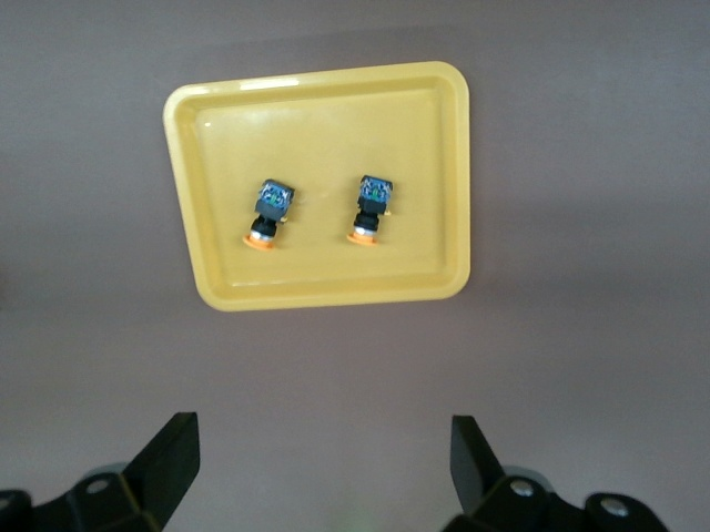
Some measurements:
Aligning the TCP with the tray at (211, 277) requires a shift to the left.
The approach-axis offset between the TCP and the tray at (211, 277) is 14.7 inches.
